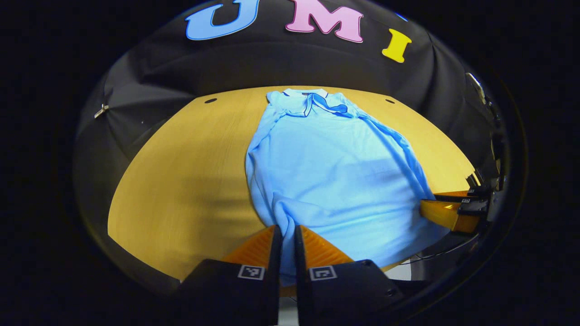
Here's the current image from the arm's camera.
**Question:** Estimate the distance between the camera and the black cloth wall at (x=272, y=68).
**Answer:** 47.3 cm

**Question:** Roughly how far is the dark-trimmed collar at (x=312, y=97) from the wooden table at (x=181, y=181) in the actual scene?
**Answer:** 40.7 cm

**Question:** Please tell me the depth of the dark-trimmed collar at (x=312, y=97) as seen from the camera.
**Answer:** 39.1 cm

